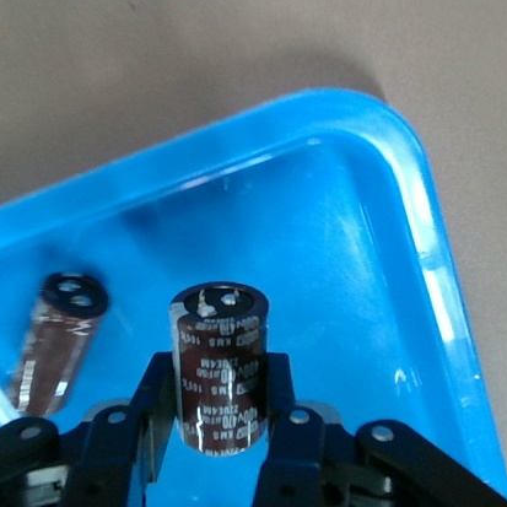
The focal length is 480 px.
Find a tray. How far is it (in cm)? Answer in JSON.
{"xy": [382, 225], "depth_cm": 18.4}
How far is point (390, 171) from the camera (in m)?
0.157
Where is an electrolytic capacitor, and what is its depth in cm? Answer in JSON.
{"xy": [219, 360], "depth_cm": 13.7}
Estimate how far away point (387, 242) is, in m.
0.187
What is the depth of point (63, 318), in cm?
19.1
